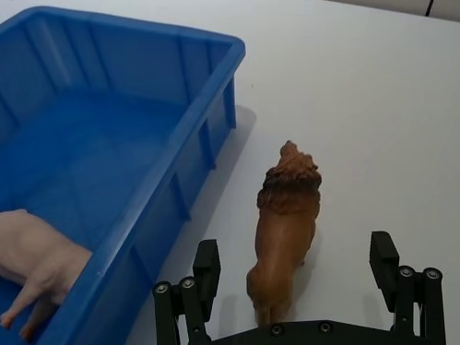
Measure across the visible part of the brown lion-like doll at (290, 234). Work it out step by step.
True size ≈ 3.0 cm
Edge pixels: (256, 230), (313, 237)
Apparent size = √((313 - 256)² + (237 - 230)²) = 57 px
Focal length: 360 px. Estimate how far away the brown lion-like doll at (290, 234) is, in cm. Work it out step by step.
Distance from the camera = focal length × true size / apparent size = 360 × 3.0 / 57 = 18.9 cm
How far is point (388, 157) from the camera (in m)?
0.293
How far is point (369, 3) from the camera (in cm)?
47.8
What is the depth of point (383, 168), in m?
0.285
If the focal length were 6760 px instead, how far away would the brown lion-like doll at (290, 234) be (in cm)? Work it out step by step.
Distance from the camera = focal length × true size / apparent size = 6760 × 3.0 / 57 = 355.8 cm
